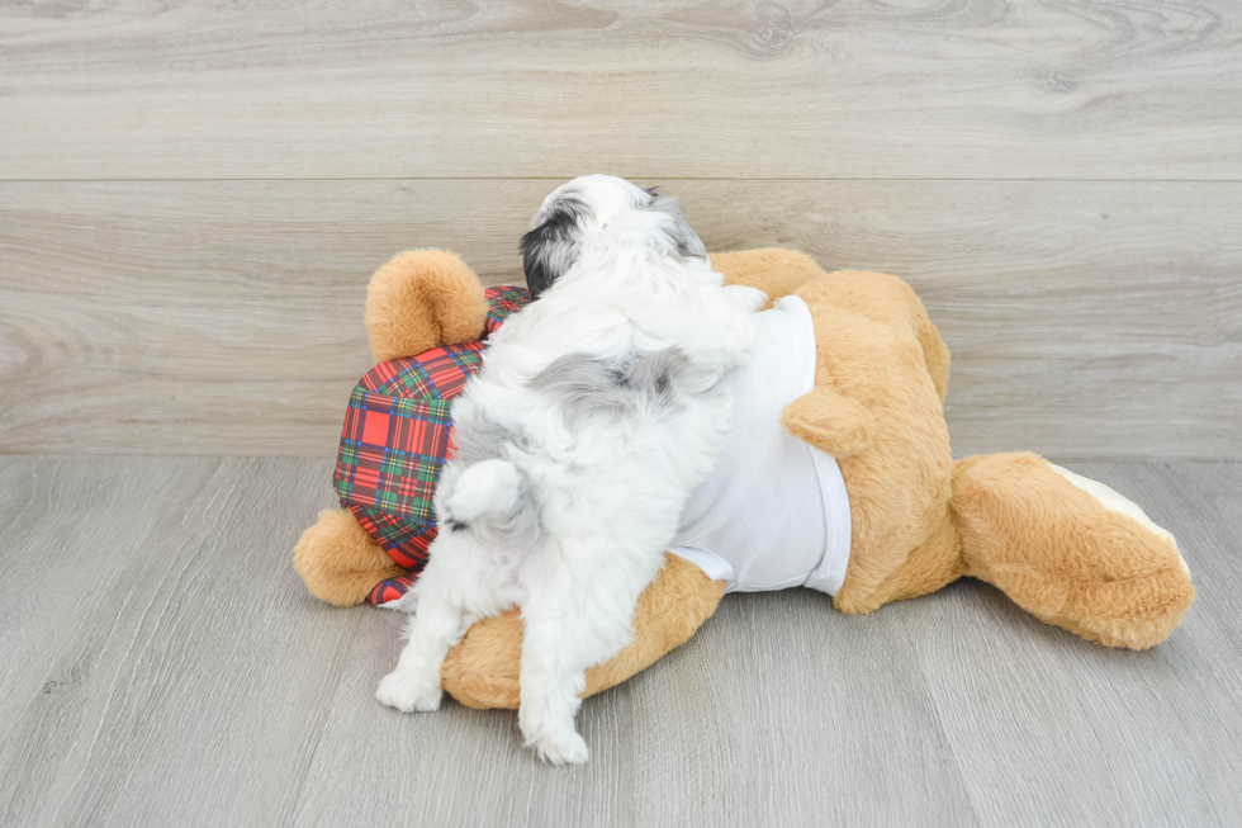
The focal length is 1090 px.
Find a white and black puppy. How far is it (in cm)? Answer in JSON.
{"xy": [579, 449], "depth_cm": 55.0}
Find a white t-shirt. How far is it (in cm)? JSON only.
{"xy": [771, 478], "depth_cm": 61.0}
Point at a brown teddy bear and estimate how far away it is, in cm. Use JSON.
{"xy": [845, 420], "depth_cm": 58.2}
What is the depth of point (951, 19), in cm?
67.8
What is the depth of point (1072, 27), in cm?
68.0
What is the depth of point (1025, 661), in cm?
62.8
